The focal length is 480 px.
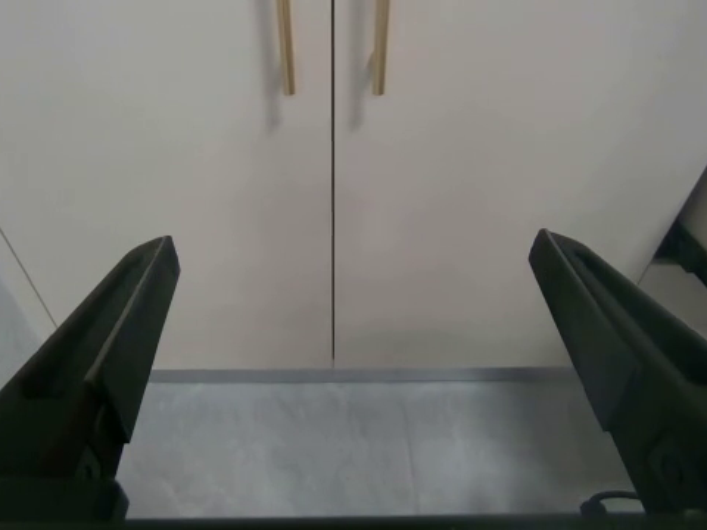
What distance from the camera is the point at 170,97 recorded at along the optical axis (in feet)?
1.376

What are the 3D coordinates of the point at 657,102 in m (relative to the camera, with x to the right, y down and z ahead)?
(0.274, -0.147, 0.452)

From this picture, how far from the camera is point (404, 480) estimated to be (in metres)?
0.690

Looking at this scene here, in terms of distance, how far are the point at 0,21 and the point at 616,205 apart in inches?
23.67

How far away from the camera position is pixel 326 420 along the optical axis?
73.8 cm

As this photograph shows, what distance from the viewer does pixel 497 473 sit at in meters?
0.706

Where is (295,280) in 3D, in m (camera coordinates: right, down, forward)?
(-0.070, 0.018, 0.569)

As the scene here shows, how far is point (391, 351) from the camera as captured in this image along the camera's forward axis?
2.181 ft

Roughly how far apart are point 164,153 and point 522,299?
0.452 metres

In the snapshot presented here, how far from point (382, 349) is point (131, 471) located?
40.8 cm

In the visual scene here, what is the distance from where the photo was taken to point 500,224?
1.747 feet

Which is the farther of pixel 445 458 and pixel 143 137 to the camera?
pixel 445 458

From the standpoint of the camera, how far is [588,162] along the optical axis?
0.489 meters

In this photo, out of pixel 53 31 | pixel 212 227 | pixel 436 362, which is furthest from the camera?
pixel 436 362

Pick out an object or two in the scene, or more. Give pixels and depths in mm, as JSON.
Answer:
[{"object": "double cabinet doors", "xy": [470, 192], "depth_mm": 499}]

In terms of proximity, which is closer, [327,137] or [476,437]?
[327,137]

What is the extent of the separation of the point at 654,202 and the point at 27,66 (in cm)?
62.3

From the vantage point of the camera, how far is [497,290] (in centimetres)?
60.3
